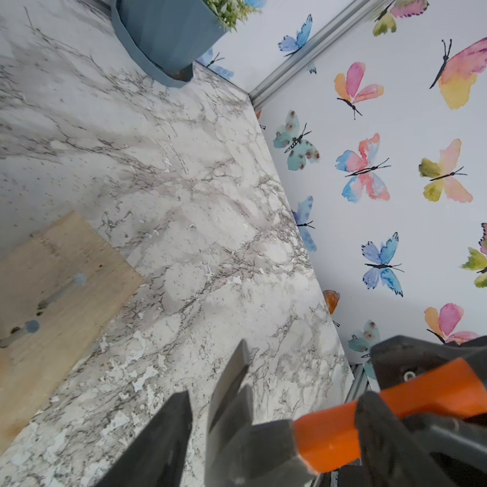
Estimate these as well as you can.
(1) Robot, how far forward along the approach axis is the nail at column 30, row 327 from your fingertips, in m? Tell me briefly.
Solution: Roughly 0.077 m ahead of the tips.
(2) Would you say the nail at column 30, row 327 is left or right of the gripper? Answer in a sentence.
Solution: I'm going with left.
